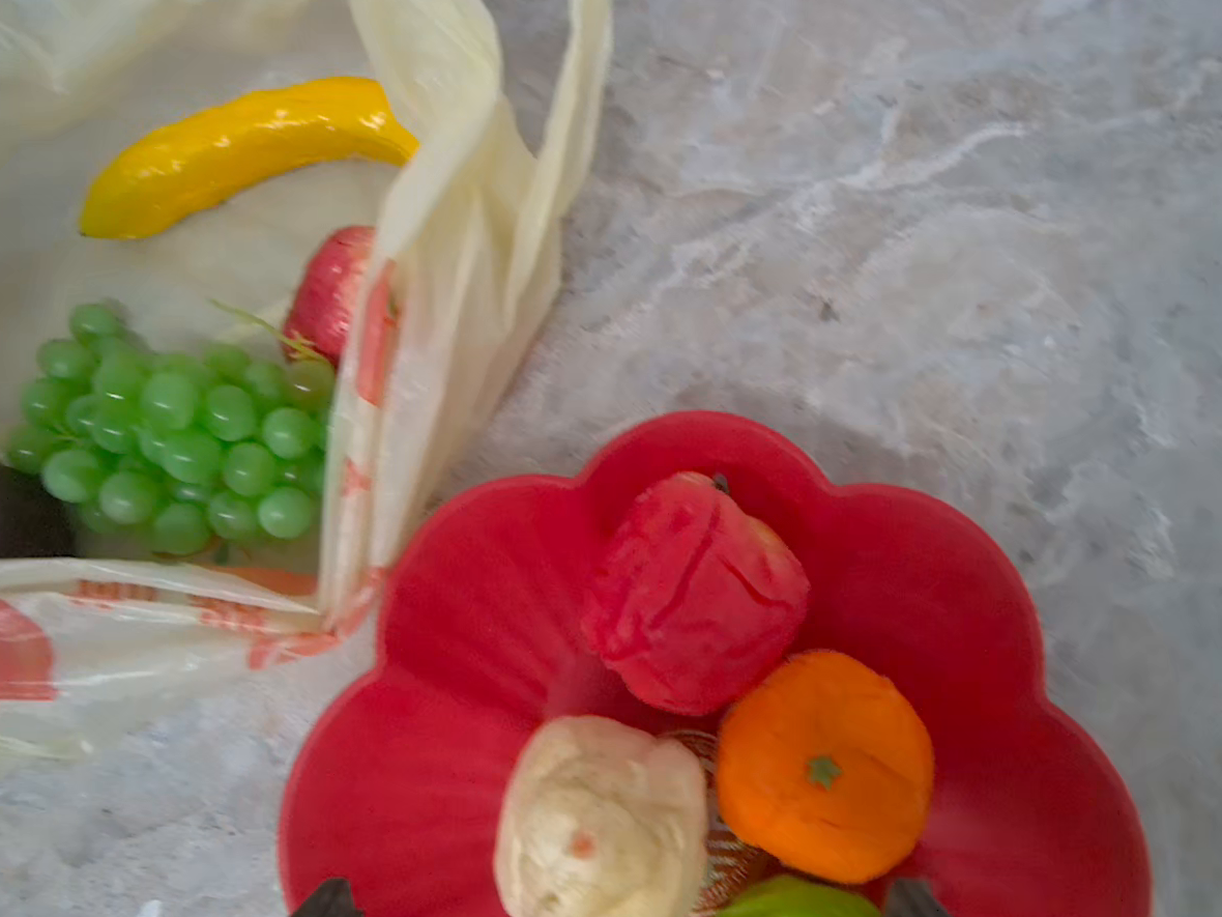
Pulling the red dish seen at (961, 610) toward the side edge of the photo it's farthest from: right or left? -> left
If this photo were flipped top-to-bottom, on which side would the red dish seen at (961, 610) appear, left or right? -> right
